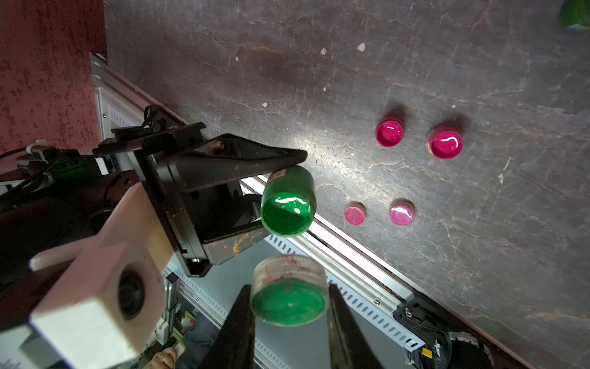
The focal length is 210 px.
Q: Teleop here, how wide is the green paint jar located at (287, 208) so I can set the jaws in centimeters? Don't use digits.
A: Three centimetres
